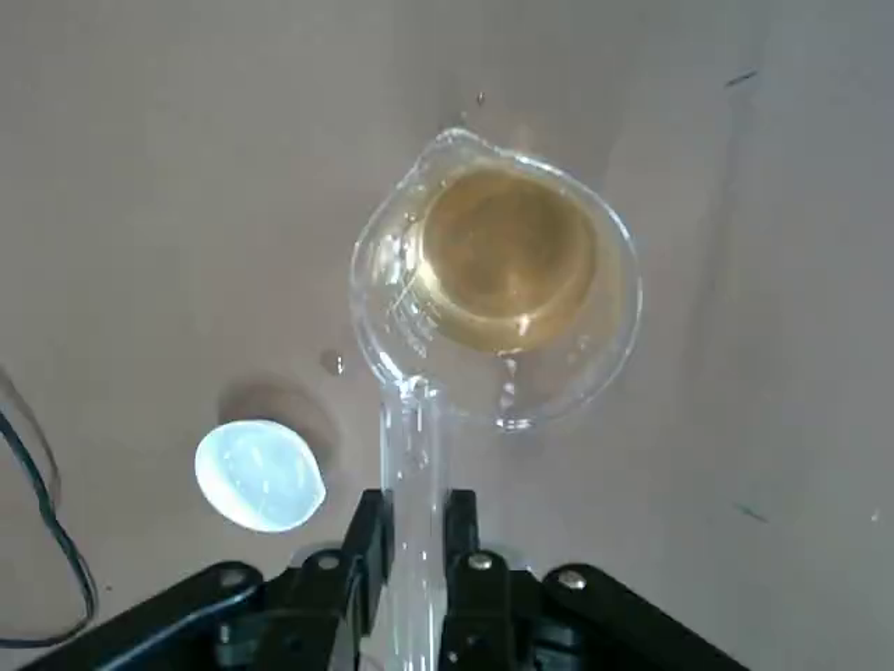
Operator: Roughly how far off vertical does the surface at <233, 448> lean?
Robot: 84°
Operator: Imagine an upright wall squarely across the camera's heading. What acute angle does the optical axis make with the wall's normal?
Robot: 66°
